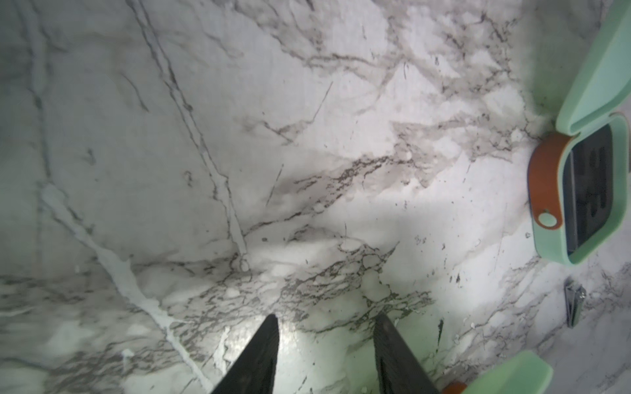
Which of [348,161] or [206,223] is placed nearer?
[206,223]

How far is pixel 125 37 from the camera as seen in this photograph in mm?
84

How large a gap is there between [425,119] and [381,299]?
110 mm

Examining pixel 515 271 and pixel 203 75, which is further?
pixel 515 271

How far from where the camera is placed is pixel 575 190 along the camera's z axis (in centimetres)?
17.8

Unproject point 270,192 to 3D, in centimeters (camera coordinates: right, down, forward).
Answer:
(-2.5, -0.4, 11.0)

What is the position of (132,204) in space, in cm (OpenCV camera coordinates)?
(-7.8, 0.1, 9.1)

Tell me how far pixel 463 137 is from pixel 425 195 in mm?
47

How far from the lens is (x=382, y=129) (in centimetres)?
12.8

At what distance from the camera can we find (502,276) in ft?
0.605

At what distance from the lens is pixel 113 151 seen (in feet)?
0.286

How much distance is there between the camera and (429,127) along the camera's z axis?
0.139m

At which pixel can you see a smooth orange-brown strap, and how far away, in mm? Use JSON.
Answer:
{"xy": [543, 176], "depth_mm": 170}

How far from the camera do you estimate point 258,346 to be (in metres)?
0.074

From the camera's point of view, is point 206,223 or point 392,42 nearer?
point 206,223

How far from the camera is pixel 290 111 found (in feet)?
0.356

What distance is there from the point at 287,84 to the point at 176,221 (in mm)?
78

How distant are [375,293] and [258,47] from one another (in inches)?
5.59
